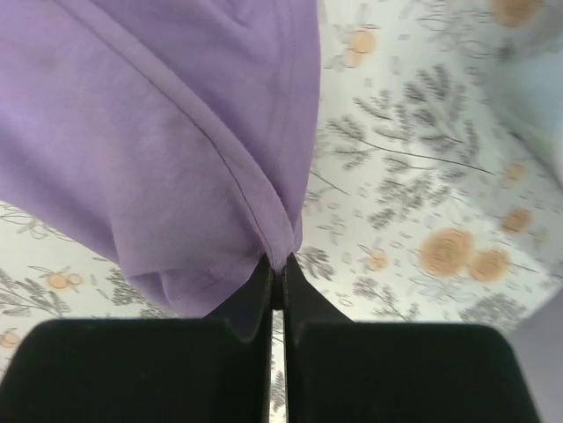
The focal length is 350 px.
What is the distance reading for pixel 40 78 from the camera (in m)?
0.155

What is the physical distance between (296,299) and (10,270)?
0.215 meters

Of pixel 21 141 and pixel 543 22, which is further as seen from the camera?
pixel 543 22

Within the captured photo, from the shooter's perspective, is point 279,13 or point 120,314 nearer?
point 279,13

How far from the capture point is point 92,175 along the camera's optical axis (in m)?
0.170

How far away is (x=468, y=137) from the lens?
21.7 centimetres

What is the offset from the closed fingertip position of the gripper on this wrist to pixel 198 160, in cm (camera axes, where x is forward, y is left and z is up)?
(1.1, 3.7, 4.4)

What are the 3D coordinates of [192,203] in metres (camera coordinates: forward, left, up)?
(0.165, 0.043, 0.006)

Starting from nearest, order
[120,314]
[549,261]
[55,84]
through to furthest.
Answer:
[55,84]
[120,314]
[549,261]

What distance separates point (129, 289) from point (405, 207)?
0.194 meters

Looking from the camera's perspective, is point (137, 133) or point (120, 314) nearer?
point (137, 133)

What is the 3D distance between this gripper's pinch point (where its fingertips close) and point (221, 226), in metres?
0.034

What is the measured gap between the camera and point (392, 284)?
0.844ft

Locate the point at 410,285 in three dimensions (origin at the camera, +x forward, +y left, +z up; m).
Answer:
(0.260, -0.097, -0.053)

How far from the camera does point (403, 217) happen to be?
0.771 feet

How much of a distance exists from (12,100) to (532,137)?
28.5 cm

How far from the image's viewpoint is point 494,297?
0.275 m

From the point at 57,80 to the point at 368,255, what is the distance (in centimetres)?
20.6

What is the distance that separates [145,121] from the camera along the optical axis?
15.7cm

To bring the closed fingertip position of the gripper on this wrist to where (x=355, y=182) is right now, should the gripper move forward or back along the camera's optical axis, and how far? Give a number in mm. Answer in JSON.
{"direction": "forward", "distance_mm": 72}

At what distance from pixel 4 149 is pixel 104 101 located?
5.9cm

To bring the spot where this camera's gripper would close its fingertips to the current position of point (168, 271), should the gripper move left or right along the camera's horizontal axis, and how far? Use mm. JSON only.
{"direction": "left", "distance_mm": 56}

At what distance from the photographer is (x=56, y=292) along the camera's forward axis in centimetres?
22.6

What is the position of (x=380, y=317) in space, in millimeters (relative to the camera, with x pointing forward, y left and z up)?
(269, -77, -80)

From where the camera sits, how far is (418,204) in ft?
0.763

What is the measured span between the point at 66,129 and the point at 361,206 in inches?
6.77

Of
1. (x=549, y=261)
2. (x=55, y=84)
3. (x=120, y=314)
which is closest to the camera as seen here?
(x=55, y=84)
